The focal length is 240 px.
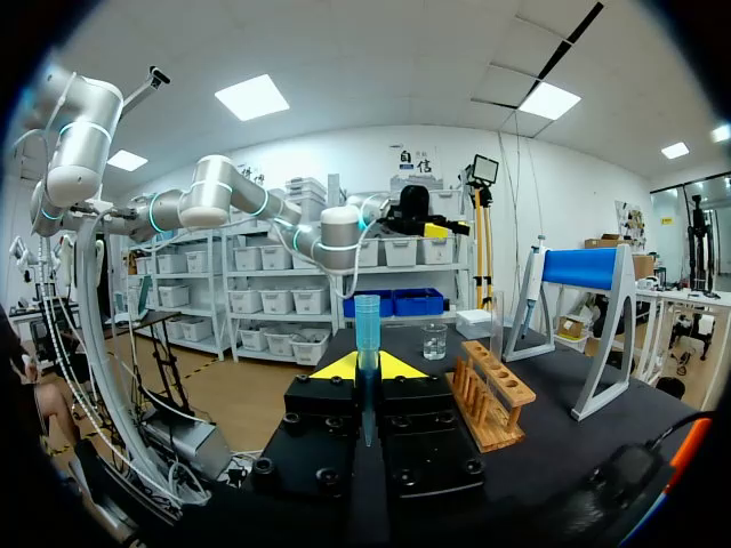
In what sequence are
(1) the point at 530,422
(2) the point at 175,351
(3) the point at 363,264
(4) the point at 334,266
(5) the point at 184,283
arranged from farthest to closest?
1. (5) the point at 184,283
2. (2) the point at 175,351
3. (3) the point at 363,264
4. (4) the point at 334,266
5. (1) the point at 530,422

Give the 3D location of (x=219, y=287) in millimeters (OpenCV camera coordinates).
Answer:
(-1749, 236, 2409)

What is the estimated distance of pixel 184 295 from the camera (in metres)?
2.460

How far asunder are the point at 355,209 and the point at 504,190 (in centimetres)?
260.7

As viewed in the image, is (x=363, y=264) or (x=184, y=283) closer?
(x=363, y=264)

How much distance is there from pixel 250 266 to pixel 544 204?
138.81 inches

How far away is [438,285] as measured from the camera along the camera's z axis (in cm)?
251.8

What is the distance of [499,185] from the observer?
2.475 meters

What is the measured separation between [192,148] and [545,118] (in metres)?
4.598

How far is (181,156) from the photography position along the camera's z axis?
2441 mm

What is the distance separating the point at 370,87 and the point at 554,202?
104.94 inches

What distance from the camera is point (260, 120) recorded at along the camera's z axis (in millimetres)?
2183

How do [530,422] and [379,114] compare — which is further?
[379,114]

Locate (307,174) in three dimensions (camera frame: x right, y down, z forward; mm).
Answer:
(-731, -1088, 2615)

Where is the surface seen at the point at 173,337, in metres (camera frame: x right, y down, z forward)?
(-2.547, 0.912, 2.234)

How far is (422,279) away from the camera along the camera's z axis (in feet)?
8.297

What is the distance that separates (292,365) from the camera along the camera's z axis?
7.055 feet

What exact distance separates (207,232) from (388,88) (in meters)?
2.377

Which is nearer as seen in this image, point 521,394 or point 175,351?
point 521,394

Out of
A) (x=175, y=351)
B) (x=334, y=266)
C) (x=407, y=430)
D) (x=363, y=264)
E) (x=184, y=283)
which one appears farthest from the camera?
(x=184, y=283)

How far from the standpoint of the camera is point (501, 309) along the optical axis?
31.9 cm

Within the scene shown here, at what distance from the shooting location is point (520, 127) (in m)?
2.250

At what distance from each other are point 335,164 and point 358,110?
701mm
